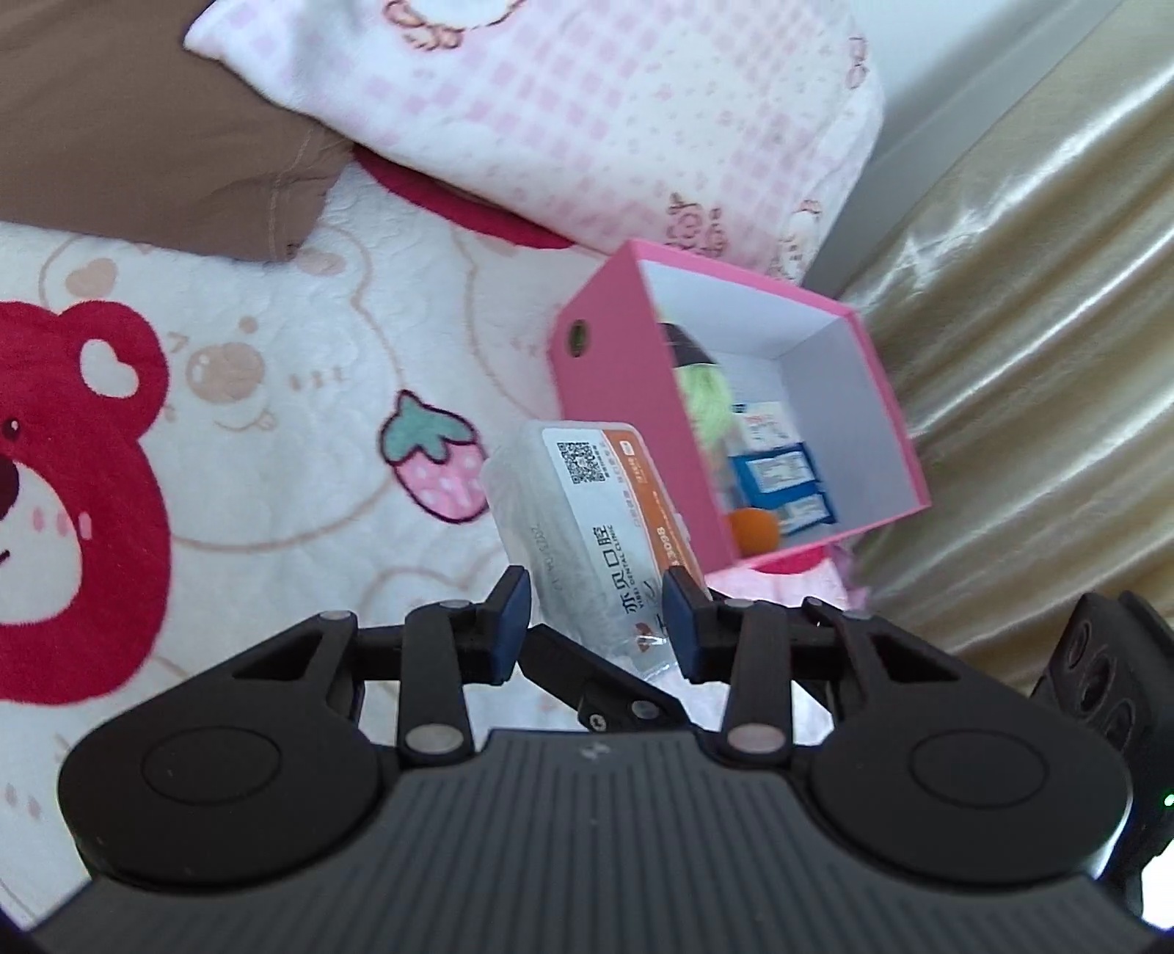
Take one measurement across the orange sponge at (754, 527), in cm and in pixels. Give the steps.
True span ~ 3.5 cm
Edge pixels: (749, 508), (762, 554)
Apparent span = sqrt((762 - 749)**2 + (554 - 508)**2) = 48 px
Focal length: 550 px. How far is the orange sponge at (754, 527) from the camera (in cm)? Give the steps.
Depth = focal length * true span / apparent span = 550 * 3.5 / 48 = 40.1 cm
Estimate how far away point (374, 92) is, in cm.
24.0
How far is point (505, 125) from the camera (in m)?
0.31
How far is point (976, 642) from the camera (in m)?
0.57
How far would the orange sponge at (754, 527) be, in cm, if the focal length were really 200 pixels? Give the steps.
Depth = focal length * true span / apparent span = 200 * 3.5 / 48 = 14.6 cm
